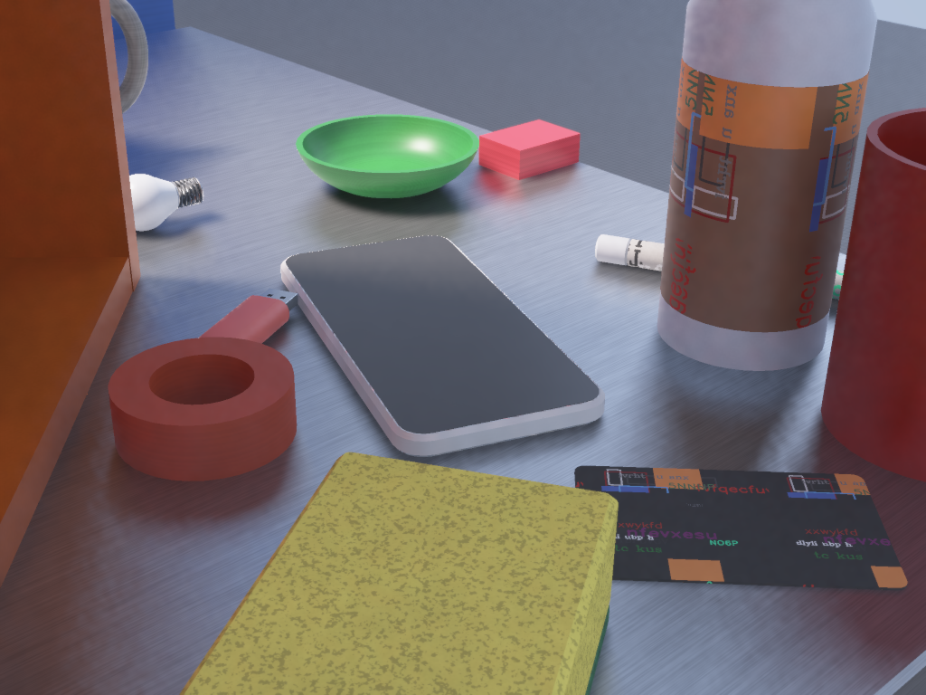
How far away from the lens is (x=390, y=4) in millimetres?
5143

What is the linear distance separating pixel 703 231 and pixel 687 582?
0.449 ft

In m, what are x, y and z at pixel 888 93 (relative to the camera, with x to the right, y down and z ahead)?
(1.377, -0.821, 4.105)

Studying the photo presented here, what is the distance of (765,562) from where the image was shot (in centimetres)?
34.1

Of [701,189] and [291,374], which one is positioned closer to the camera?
[291,374]

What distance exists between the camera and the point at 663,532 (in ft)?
1.16

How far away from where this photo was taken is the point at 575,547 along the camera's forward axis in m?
0.28

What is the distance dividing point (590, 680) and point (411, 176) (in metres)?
0.31

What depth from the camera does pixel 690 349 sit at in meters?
0.45

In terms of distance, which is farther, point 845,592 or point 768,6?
point 768,6

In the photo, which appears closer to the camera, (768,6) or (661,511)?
(661,511)

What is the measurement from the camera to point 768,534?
35.3cm

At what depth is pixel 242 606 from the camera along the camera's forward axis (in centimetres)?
26.4

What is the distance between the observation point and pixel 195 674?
247mm

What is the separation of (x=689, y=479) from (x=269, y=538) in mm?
124

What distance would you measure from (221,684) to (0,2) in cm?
28.9

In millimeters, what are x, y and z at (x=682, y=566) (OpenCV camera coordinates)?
(59, 58, 339)
